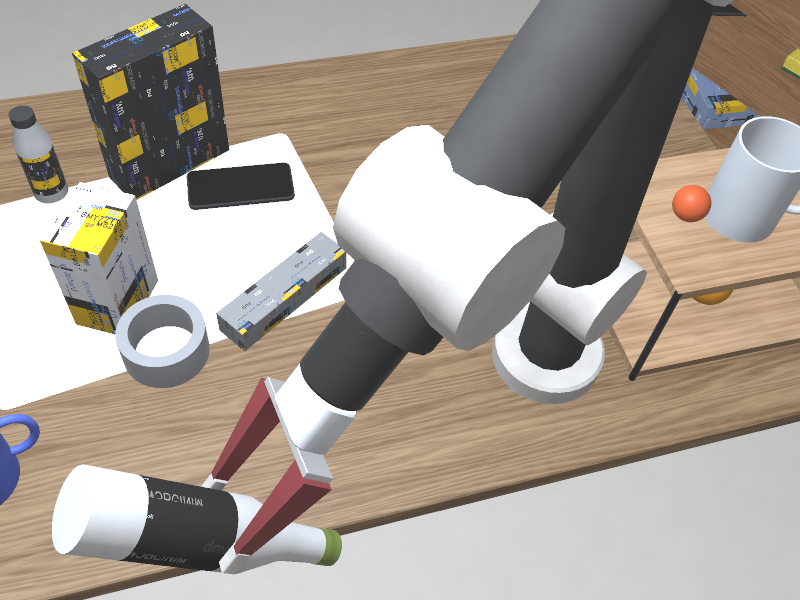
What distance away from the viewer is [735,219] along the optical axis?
953 mm

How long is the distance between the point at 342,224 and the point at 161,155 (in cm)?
69.4

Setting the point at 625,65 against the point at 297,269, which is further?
the point at 297,269

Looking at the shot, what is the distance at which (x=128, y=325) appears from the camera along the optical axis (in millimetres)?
1008

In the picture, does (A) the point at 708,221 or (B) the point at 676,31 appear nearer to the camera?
(B) the point at 676,31

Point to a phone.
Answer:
[240, 186]

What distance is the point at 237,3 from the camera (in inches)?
105.79

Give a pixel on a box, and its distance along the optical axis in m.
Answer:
(100, 255), 0.928 m

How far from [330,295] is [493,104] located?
2.006 ft

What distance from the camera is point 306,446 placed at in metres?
0.590

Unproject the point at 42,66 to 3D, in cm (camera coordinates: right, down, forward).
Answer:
(-103.4, -67.5, 245.3)

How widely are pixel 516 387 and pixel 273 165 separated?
1.600 ft

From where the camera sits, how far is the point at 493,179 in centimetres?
52.3

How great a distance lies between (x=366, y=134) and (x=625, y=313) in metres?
0.477

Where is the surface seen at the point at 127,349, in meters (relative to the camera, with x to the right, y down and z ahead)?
(-0.317, 0.058, 0.988)

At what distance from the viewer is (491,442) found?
1001 mm

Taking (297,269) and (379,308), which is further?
(297,269)

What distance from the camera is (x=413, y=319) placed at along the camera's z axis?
0.544m

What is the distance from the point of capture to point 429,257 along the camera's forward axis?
51.3 centimetres
